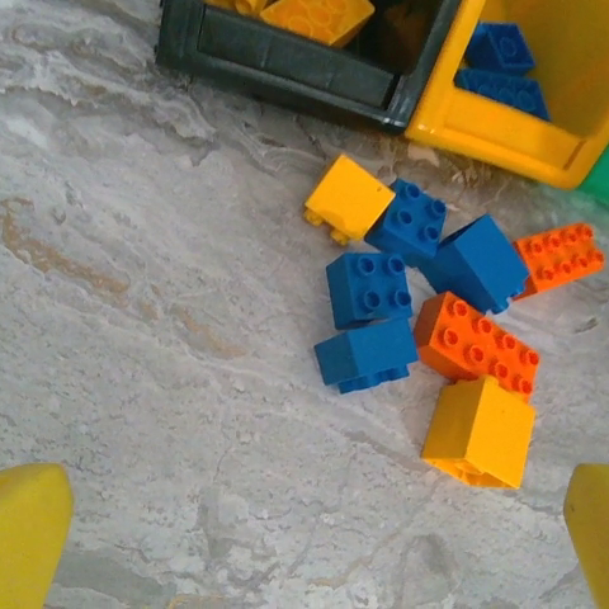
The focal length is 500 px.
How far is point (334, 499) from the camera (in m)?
0.212
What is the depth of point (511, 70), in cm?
30.2
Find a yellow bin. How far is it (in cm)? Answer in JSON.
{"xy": [585, 43], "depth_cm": 28.9}
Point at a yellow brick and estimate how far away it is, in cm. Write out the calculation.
Pixel: (350, 199)
Opposite edges: (320, 183), (373, 223)
Apparent size = sqrt((373 - 320)**2 + (223 - 183)**2) = 66 px
Actual size ~ 3.1 cm
Distance from the camera = focal length * actual size / apparent size = 500 * 3.1 / 66 = 23.5 cm
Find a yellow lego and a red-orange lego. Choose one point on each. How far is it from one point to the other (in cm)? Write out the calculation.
Yellow lego: at (477, 440), depth ~ 21.2 cm
Red-orange lego: at (461, 343), depth ~ 23.8 cm
Offset across the image ~ 4.0 cm
Depth offset = 23.8 - 21.2 = 2.6 cm
Total distance = sqrt(offset across the image**2 + depth offset**2) = sqrt(4.0**2 + 2.6**2) = 4.8 cm
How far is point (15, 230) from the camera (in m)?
0.189
